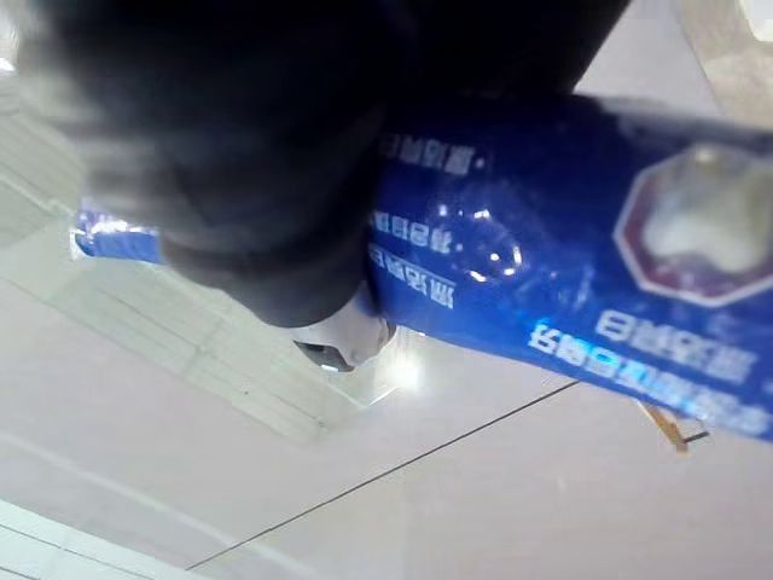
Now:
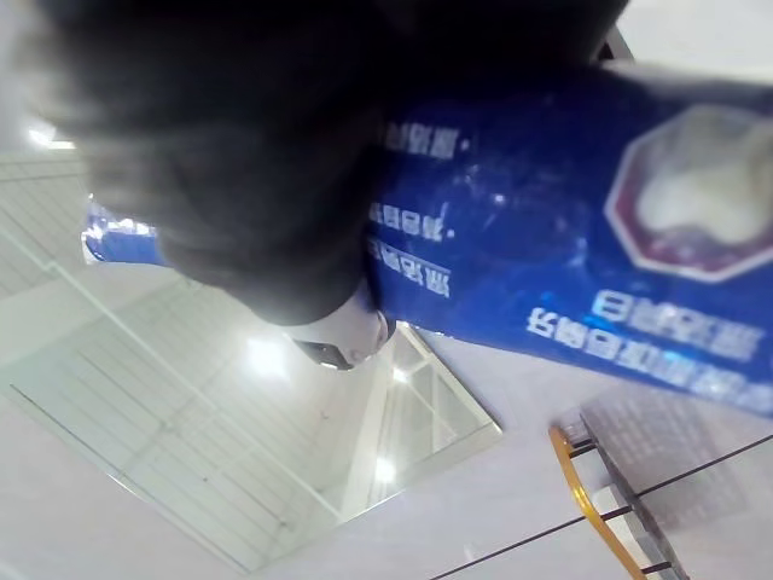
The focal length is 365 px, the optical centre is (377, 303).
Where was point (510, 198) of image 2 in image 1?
moved
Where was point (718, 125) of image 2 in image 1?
moved
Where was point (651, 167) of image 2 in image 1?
moved
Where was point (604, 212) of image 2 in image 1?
moved
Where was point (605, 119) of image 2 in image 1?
on the gripper
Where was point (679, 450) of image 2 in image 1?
hidden
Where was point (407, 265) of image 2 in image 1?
moved
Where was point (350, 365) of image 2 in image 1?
on the gripper
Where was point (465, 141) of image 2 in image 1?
moved
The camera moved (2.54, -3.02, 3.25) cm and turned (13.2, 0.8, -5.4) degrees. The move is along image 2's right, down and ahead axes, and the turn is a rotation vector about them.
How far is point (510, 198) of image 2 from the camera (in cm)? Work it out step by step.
Match in image 1: it moved, so can't triangulate
Estimated depth ≈ 6.8 cm
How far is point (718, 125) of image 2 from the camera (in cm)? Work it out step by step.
Match in image 1: it moved, so can't triangulate
Estimated depth ≈ 5.3 cm
